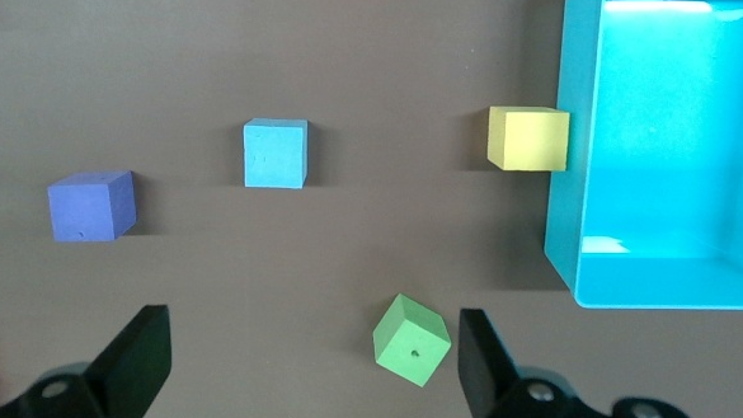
<question>Which would be the incorrect pick if the instruction was 'take the one on the left in this view', the resting blue block located at <92, 207> or the green cube located at <412, 338>?</question>
<answer>the green cube</answer>
<question>Rotate the picture so its right edge becomes the top. Is the green cube located at <412, 338> now above or below the resting blue block located at <92, 207>?</question>
<answer>above</answer>
